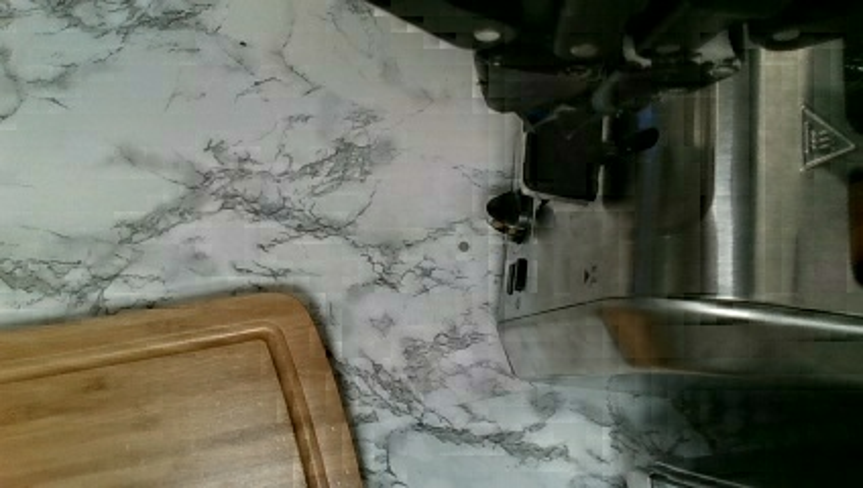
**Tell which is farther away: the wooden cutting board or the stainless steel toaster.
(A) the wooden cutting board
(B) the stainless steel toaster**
A

